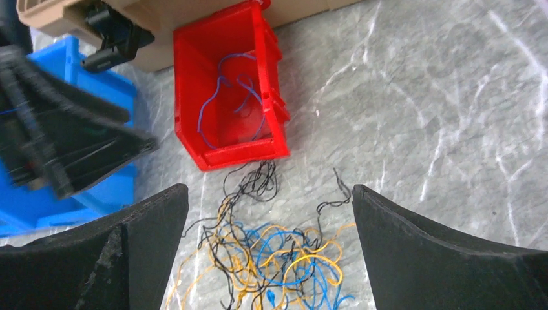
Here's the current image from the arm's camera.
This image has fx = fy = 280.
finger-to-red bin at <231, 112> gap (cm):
26.4
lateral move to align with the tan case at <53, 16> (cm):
left 22.6
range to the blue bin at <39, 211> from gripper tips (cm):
44.3
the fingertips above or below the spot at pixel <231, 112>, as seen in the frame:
below
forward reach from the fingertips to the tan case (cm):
20.9
